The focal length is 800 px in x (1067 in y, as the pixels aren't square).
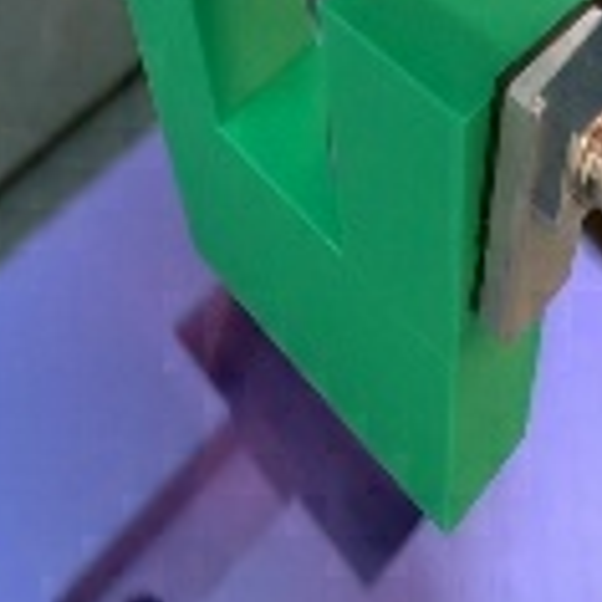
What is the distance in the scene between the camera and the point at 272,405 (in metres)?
0.310

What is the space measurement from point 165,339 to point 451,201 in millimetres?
194

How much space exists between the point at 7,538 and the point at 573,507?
189 millimetres

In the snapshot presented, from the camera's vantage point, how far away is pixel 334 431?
29.7 centimetres

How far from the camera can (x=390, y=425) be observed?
0.180 metres

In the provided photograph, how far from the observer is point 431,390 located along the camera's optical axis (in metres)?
0.156

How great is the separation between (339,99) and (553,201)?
4.0 cm

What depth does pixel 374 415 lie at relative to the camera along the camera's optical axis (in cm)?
18.4

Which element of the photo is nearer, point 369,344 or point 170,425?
point 369,344

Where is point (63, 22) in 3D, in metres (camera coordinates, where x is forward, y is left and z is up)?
(0.408, 0.113, 0.100)

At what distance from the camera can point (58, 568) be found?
10.50 inches

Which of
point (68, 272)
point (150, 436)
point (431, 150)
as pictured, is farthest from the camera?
point (68, 272)

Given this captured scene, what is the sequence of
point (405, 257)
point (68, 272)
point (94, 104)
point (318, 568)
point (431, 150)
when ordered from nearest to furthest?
1. point (431, 150)
2. point (405, 257)
3. point (318, 568)
4. point (68, 272)
5. point (94, 104)

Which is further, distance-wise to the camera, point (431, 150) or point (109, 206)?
point (109, 206)

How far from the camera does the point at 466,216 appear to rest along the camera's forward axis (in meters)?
0.123

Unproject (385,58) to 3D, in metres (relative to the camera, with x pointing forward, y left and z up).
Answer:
(0.120, -0.013, 0.027)

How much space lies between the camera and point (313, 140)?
6.98 inches

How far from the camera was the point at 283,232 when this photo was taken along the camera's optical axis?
0.179 meters

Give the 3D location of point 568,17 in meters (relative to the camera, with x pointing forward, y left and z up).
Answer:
(0.119, -0.041, 0.032)

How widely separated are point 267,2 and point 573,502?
6.36 inches

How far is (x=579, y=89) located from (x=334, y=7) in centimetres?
3.9

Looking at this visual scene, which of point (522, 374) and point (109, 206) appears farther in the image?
point (109, 206)
